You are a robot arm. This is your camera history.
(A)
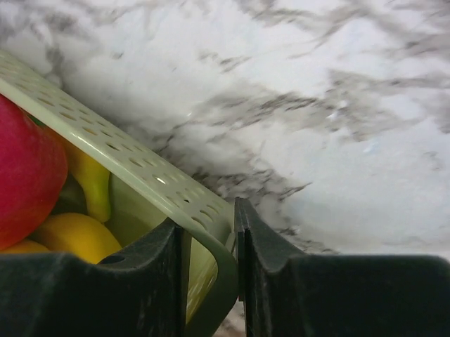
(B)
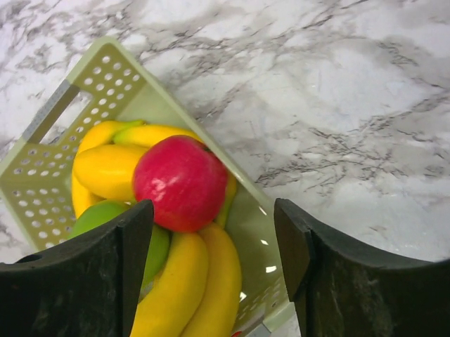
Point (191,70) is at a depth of 32 centimeters.
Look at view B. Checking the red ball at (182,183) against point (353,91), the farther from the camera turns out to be point (353,91).
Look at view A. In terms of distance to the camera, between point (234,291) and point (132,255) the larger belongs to point (234,291).
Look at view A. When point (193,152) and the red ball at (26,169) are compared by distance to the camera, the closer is the red ball at (26,169).
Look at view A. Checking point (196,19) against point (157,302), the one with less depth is point (157,302).
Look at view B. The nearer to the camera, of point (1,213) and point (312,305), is point (312,305).
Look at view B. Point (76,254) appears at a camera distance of 8 centimeters.
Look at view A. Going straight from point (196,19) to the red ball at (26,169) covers 14 centimeters.
